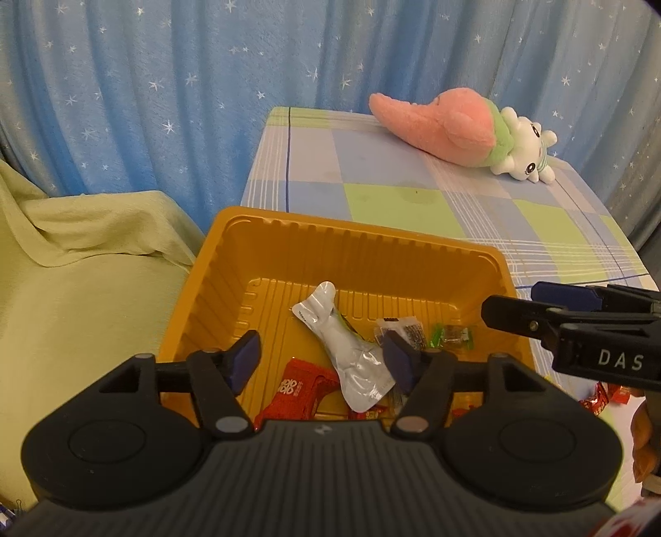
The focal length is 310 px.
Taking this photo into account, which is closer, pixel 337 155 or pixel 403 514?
pixel 403 514

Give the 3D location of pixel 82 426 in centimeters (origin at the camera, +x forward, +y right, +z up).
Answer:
(4.7, -5.6, -3.8)

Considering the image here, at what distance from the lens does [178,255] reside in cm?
68.4

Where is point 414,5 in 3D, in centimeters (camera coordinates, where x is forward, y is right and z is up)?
(47.2, 20.1, 55.7)

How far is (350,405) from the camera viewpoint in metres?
0.208

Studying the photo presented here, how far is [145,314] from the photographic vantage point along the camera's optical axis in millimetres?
605

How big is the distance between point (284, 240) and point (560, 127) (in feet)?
2.735

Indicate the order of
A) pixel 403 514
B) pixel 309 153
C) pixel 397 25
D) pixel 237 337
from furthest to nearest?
pixel 397 25, pixel 309 153, pixel 237 337, pixel 403 514

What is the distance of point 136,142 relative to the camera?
0.652 metres

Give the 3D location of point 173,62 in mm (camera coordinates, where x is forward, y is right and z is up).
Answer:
(482, -308, 412)

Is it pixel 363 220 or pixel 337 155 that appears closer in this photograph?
pixel 363 220

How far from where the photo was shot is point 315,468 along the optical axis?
4.8 cm

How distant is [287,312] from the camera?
275 mm

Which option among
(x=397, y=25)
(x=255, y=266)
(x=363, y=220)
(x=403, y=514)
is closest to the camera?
(x=403, y=514)

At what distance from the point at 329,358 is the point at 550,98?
82.7 cm

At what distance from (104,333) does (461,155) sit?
0.801 meters

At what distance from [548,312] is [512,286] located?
10.7 centimetres

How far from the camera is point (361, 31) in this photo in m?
0.484

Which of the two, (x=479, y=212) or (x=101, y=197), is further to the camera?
(x=101, y=197)

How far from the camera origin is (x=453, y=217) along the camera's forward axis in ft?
1.273

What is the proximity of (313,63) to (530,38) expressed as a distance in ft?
1.750

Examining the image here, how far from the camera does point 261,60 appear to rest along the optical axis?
524 millimetres

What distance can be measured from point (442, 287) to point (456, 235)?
0.111 meters
